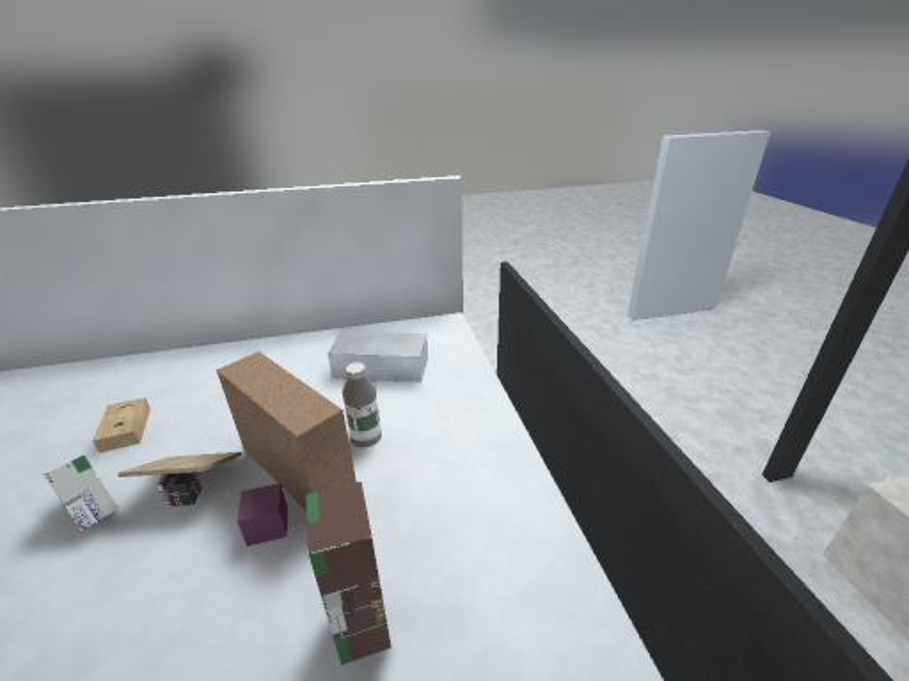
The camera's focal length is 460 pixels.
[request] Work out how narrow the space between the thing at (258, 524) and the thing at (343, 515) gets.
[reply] around 13.3 centimetres
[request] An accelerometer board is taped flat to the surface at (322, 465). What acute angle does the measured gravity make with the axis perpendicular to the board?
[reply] around 90 deg
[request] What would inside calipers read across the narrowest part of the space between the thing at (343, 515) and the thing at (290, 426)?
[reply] around 12.8 centimetres
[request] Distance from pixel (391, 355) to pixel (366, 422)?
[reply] around 19.7 centimetres
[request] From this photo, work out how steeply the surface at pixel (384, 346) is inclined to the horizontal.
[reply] around 1 deg
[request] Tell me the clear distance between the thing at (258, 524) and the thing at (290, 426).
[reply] around 1.5 centimetres
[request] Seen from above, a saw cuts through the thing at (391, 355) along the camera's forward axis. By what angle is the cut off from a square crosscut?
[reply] around 6 deg
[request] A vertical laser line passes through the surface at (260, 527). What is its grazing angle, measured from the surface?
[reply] around 0 deg
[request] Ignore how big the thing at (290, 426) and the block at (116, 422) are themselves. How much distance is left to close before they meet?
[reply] around 19.6 centimetres
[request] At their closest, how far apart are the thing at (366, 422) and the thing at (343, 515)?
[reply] around 26.5 centimetres
